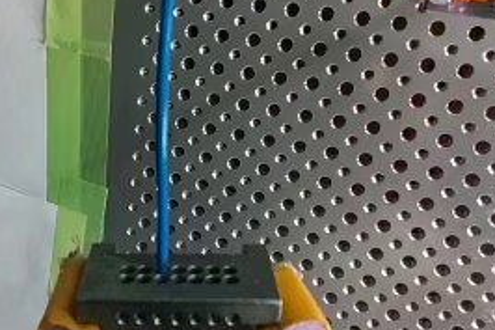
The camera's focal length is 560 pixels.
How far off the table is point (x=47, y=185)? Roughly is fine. Its height is 0 mm.
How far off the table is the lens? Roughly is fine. The camera is at 353 mm.
